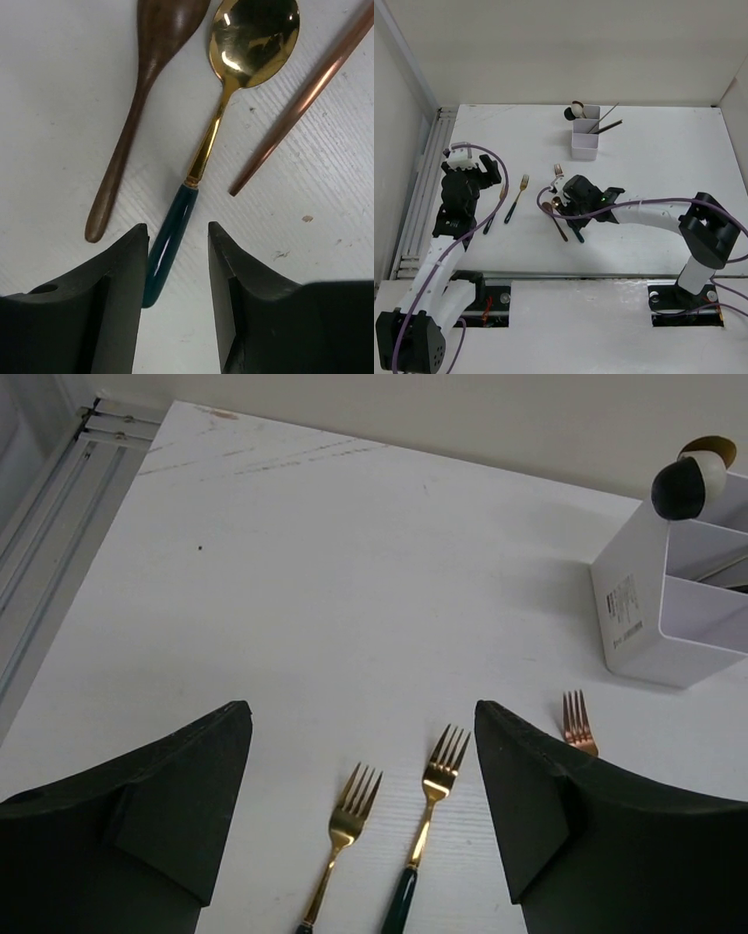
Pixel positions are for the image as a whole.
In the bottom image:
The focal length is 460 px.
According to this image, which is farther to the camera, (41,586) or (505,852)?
(41,586)

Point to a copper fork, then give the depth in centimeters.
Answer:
(575, 721), 39.8 centimeters

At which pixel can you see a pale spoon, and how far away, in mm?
[714, 477], 354 mm

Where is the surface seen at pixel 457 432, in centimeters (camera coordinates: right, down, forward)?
(9.3, -26.5, 52.9)

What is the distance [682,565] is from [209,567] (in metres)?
0.435

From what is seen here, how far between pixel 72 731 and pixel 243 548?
0.684 ft

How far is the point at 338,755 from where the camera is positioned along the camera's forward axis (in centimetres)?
34.5

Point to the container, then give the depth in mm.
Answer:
(672, 607), 406 mm

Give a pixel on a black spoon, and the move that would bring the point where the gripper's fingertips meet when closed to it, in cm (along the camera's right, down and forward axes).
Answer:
(681, 488), offset (24.4, -15.2, 20.5)

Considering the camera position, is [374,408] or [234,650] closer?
[234,650]

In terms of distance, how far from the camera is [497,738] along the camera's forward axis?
4.73 inches

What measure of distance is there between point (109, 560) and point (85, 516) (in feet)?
0.254

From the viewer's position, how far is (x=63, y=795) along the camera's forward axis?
7.4cm

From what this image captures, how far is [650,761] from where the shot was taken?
39.5 cm

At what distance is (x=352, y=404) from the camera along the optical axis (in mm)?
504

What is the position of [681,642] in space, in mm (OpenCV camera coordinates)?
(250, -15, 374)

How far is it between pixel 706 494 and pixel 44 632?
536mm

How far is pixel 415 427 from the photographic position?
1.724 ft

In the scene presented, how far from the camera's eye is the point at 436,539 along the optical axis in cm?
47.8

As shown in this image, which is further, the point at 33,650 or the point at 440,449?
the point at 440,449

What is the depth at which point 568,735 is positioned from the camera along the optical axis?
39.1 cm
